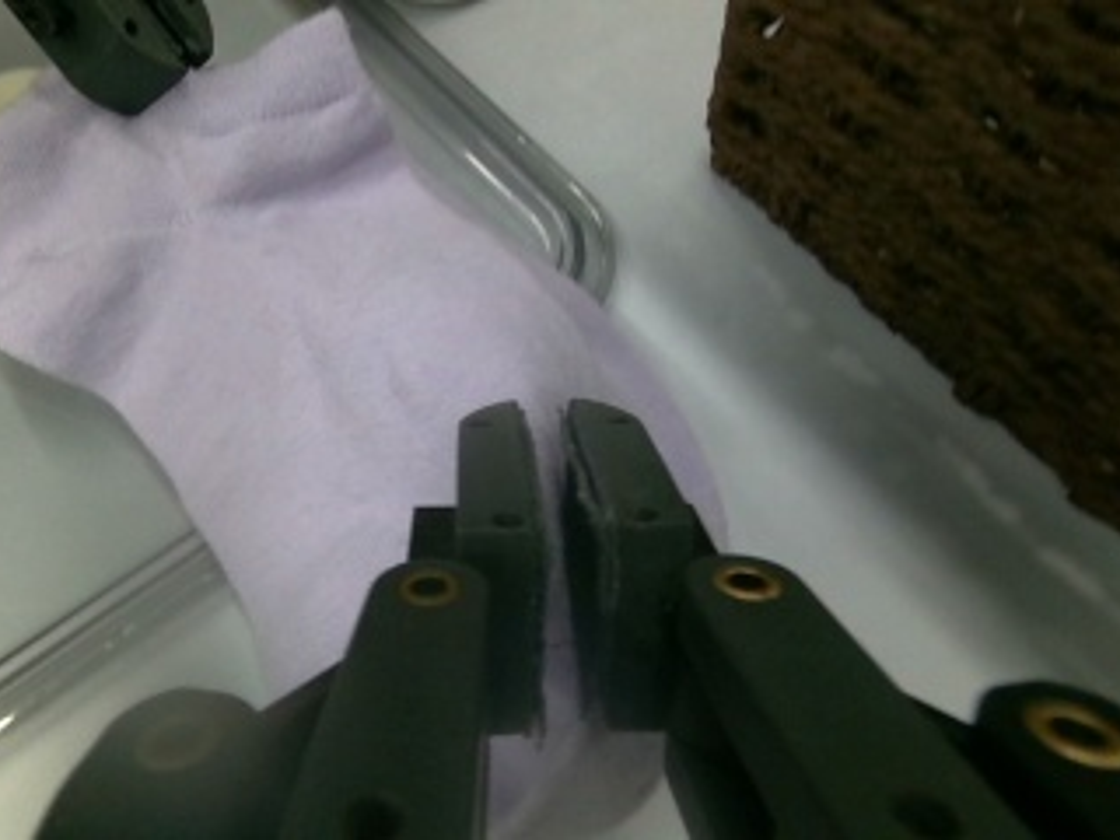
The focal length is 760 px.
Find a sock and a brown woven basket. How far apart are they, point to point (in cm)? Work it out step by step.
Sock: pixel (215, 260), depth ≈ 13.3 cm
Brown woven basket: pixel (971, 141), depth ≈ 12.5 cm
Gap across the image ≈ 12.9 cm
Depth gap = 13.3 − 12.5 = 0.8 cm
Straight-line distance = √(gap across the image² + depth gap²) = √(12.9² + 0.8²) = 12.9 cm
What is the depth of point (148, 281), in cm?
13.4
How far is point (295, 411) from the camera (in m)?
0.111
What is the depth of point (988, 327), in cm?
13.8
